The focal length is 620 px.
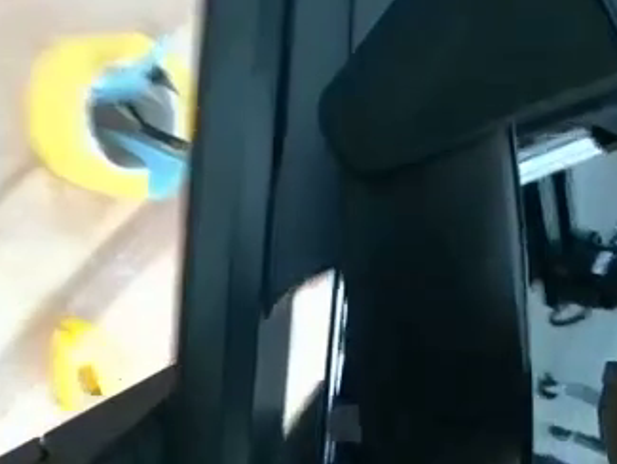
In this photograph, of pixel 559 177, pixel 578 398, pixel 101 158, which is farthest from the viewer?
pixel 578 398

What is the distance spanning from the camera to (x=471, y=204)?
82mm

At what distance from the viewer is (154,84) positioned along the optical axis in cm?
22.0

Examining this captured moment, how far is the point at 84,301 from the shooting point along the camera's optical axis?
268 millimetres

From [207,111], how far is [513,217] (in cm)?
4.3

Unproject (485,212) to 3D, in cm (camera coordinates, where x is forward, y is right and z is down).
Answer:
(8.2, 2.4, -0.3)

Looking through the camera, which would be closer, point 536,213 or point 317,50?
point 317,50

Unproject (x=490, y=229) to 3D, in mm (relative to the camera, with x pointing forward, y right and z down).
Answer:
(82, 25, 0)

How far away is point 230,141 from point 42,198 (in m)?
0.191

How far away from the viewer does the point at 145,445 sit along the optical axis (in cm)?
8.1

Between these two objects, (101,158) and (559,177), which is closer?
(101,158)

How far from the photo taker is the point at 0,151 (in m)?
0.233

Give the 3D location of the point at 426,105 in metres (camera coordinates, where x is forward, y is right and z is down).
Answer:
(0.081, 0.015, -0.016)

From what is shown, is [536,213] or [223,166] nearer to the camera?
[223,166]

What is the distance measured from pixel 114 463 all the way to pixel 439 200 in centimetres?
5.3

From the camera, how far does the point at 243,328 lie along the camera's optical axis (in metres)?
0.082

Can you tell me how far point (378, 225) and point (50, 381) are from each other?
0.222m

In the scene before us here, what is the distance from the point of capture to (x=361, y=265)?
0.287ft

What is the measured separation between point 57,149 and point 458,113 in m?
0.193

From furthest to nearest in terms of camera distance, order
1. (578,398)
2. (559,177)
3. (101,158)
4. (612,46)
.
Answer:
(578,398), (559,177), (101,158), (612,46)

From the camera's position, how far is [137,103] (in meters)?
0.238

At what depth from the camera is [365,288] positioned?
0.287 ft
